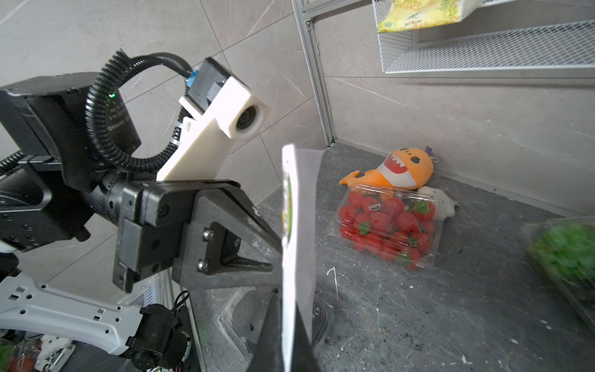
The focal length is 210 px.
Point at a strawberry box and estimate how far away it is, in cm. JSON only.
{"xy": [389, 225], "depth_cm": 44.2}
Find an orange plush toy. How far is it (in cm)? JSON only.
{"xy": [406, 169], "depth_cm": 50.1}
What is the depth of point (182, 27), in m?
0.514
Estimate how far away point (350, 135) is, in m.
0.821
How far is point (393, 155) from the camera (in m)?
0.544
